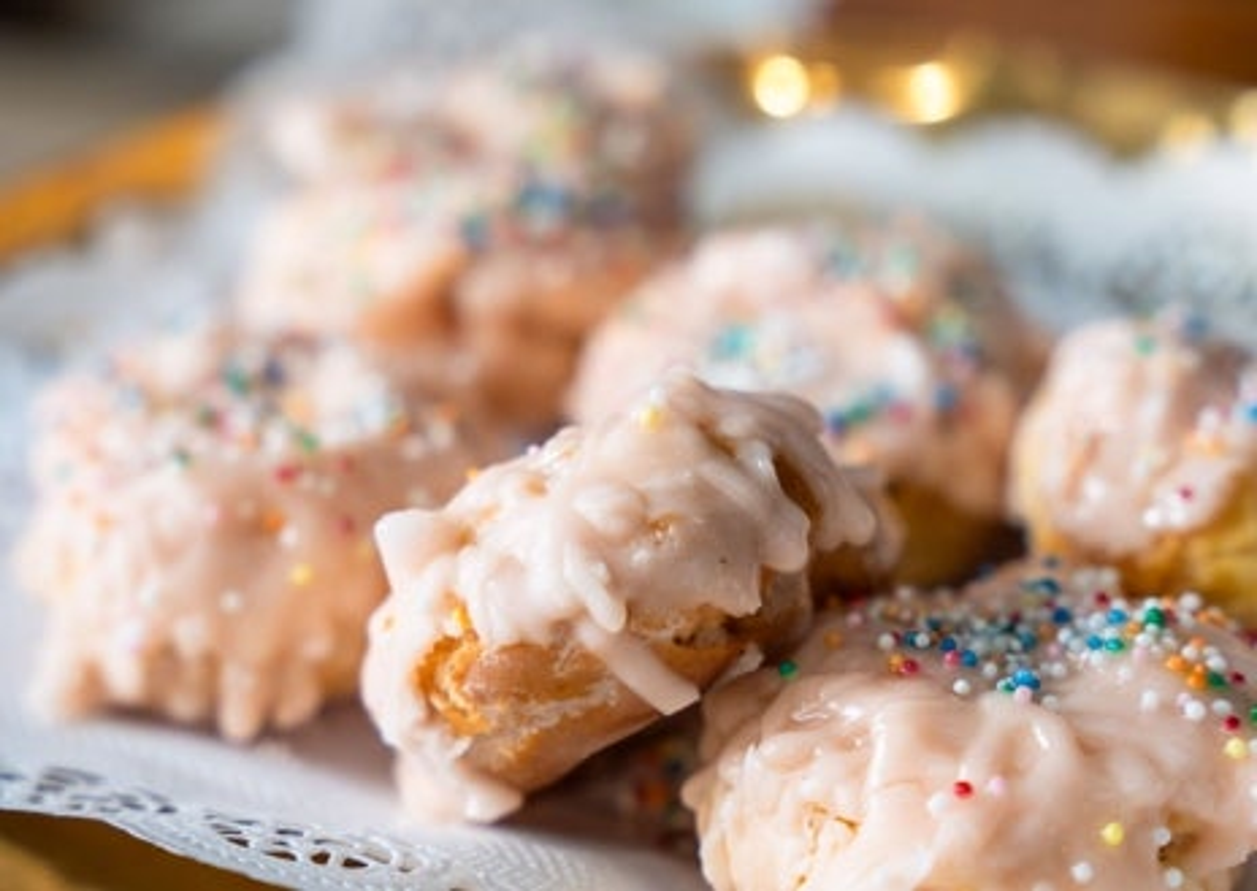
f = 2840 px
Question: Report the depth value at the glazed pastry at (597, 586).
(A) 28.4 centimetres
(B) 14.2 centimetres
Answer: A

